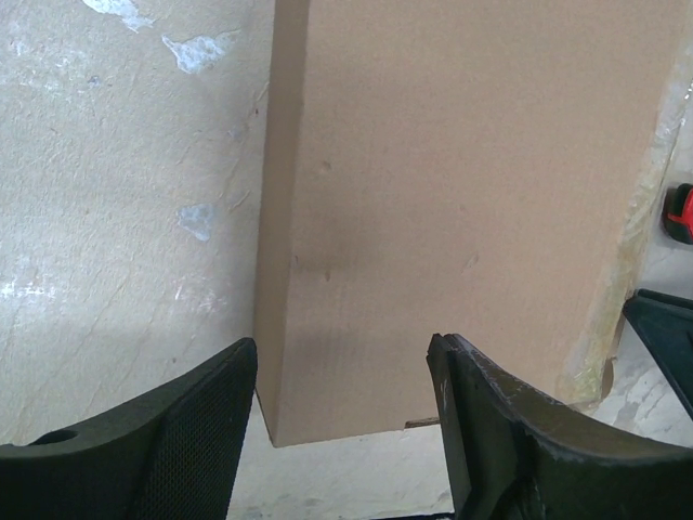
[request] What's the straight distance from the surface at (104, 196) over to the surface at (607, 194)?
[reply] 0.222 metres.
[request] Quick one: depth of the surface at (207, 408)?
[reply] 0.102 metres.
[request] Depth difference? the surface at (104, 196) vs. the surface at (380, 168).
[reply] 0.030 metres.
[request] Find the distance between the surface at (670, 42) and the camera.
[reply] 0.193 metres.
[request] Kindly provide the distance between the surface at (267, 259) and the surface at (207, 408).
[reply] 0.104 metres.
